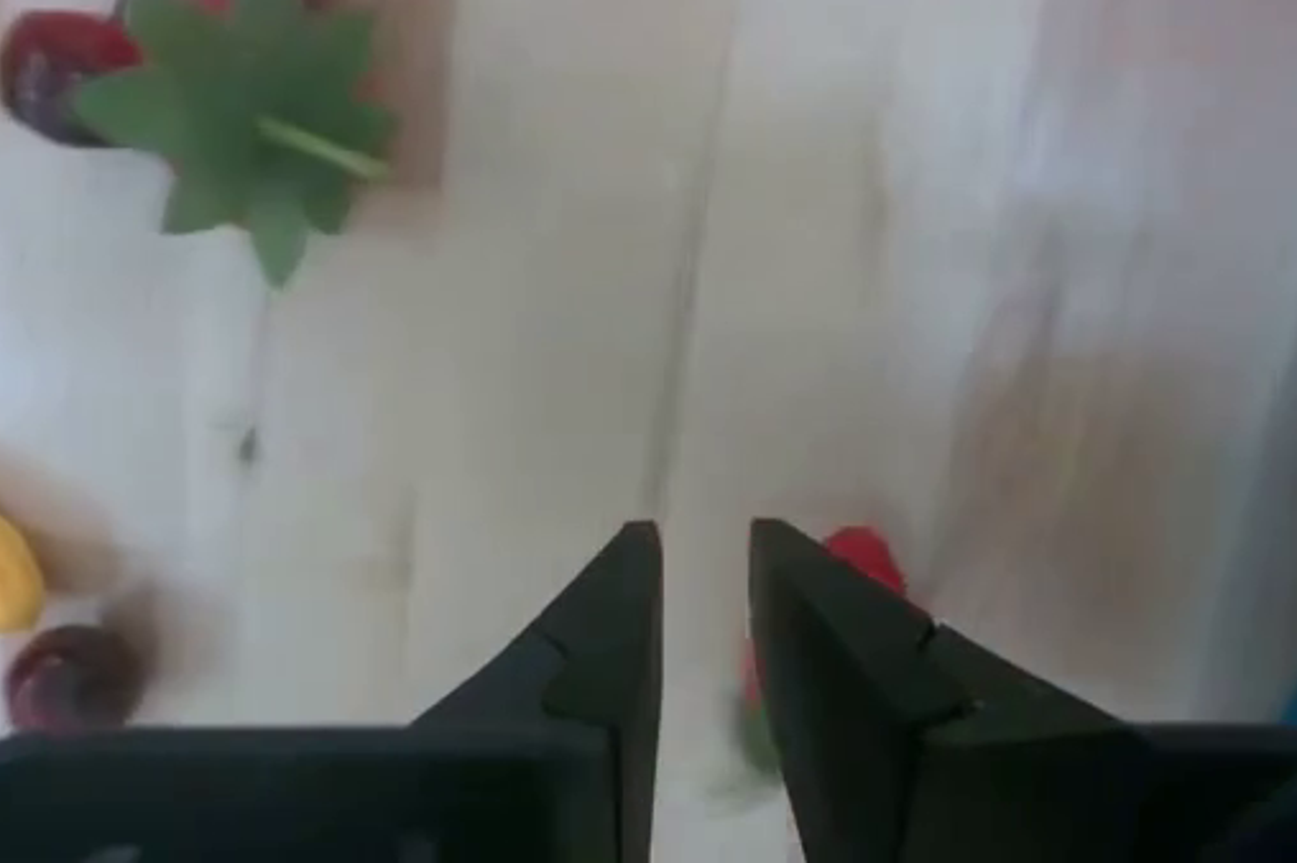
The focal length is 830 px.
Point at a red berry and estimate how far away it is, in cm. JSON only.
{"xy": [65, 47], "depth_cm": 12.4}
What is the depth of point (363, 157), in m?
0.126
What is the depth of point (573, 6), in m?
0.127
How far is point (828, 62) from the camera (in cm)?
12.2
